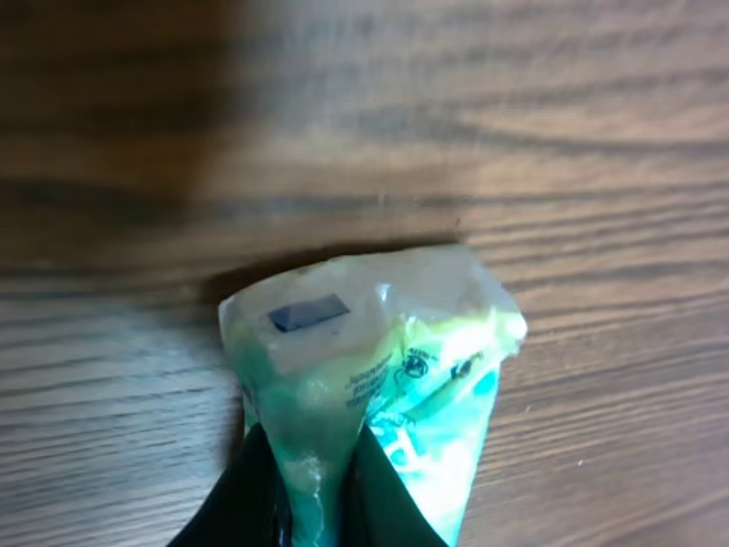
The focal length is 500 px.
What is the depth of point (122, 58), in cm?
6.7
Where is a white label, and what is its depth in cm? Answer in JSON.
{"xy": [310, 315], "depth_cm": 8.3}
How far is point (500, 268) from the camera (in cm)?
10.6
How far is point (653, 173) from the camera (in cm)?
10.3
